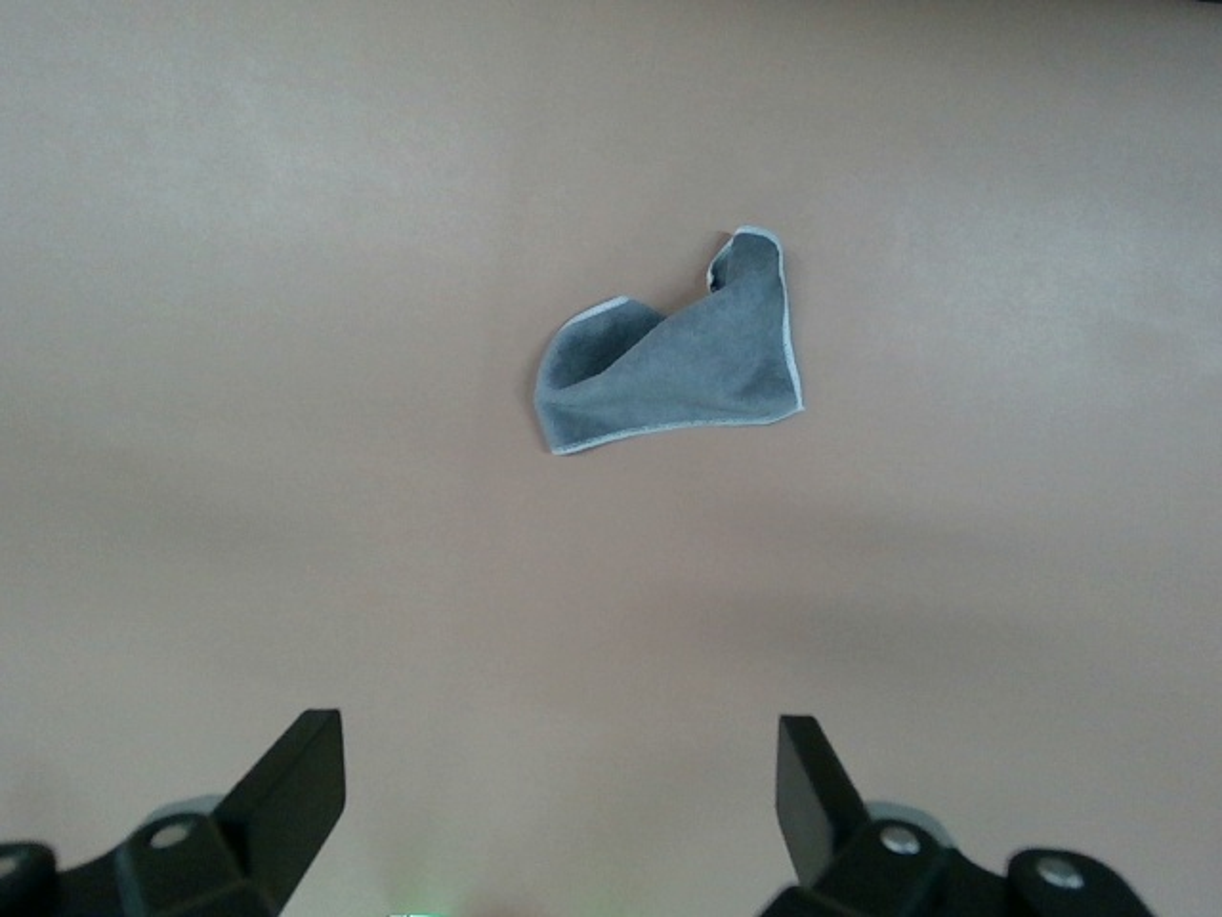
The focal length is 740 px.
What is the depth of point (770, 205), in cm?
55.3
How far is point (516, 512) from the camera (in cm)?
59.7
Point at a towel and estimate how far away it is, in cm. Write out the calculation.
Position in the image: (671, 363)
Opposite edges: (543, 358), (789, 320)
Span in the image = √((789 - 543)² + (358 - 320)²) = 249 px
True span ≈ 18.5 cm
Distance = focal length × true span / span in the image = 740 × 18.5 / 249 = 55.0 cm
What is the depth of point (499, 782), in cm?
64.7
